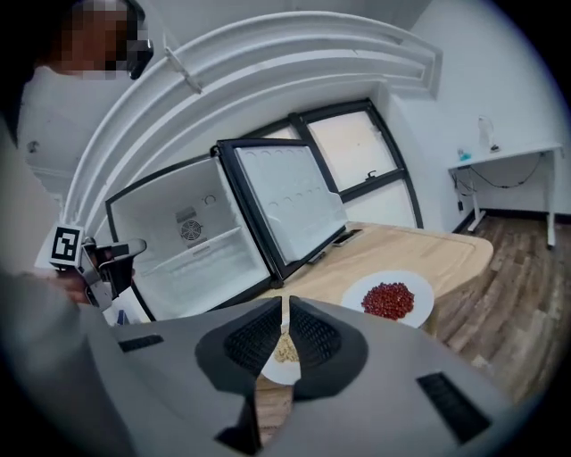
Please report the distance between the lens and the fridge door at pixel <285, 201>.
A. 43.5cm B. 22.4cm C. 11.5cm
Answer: A
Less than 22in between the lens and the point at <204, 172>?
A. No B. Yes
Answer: B
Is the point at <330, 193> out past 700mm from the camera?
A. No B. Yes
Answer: A
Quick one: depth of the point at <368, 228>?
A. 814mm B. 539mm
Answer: B
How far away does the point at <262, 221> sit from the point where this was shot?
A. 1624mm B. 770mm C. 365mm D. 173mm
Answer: C
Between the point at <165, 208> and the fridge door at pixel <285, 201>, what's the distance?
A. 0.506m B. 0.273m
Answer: A
